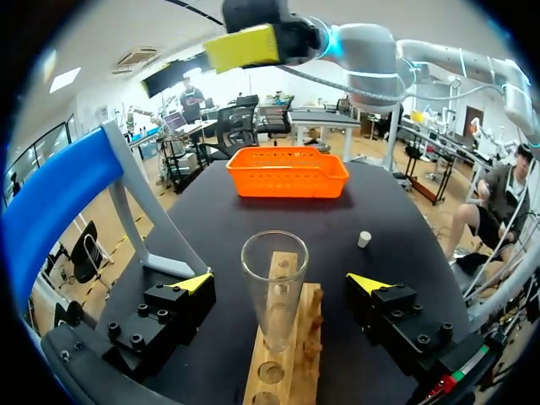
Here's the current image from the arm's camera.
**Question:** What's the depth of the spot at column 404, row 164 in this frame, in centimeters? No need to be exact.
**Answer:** 262 centimeters or so.

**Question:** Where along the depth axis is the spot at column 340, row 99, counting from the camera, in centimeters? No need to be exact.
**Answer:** It's 367 centimeters away.

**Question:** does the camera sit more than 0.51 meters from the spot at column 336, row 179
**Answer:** no

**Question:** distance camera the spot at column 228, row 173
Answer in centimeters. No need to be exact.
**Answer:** I'd say 58 centimeters.

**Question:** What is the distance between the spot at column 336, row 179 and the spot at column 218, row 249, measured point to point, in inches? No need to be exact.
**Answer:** It comes to 12 inches.

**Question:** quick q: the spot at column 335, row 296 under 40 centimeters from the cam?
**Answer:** yes

